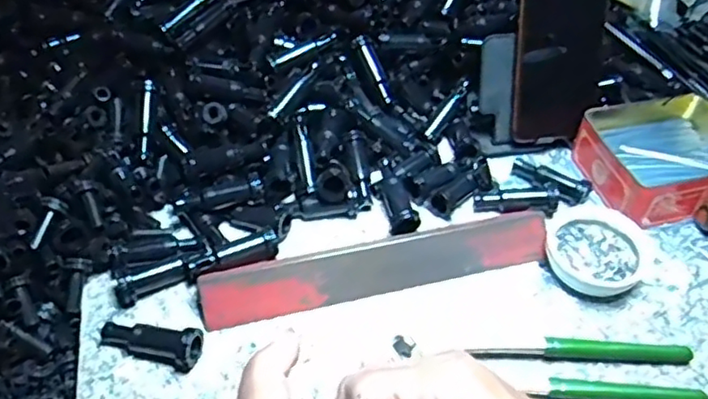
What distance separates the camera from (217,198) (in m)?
0.50

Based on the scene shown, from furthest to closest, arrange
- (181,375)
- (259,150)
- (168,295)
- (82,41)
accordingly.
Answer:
(82,41), (259,150), (168,295), (181,375)

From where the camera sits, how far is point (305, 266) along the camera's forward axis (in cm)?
46.2

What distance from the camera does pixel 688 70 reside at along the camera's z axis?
1.955 ft

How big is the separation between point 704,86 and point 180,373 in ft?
1.67

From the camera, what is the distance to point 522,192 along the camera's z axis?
0.52 meters

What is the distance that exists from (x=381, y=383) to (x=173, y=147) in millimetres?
343

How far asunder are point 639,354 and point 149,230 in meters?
0.36

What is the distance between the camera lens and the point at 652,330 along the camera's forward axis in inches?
17.87

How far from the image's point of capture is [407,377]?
0.835ft

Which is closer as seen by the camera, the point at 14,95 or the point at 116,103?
the point at 116,103

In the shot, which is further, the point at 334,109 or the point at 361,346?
the point at 334,109

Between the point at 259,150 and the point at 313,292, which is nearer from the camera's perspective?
the point at 313,292

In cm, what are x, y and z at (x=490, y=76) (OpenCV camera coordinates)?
(11.7, -10.5, 55.0)

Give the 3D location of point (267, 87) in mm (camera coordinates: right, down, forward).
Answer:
(-74, -97, 558)

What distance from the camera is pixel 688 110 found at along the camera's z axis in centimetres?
58.2

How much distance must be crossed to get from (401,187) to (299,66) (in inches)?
5.68

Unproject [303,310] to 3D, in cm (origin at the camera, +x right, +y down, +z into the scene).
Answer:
(-3.5, 7.8, 45.6)

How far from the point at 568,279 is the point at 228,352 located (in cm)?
24.8

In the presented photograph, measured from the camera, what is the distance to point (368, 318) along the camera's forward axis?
0.45 m

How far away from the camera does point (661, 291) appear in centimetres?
47.6

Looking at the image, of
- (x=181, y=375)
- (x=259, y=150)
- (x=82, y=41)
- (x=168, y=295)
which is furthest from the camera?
(x=82, y=41)

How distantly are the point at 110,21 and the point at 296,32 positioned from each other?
0.587 ft
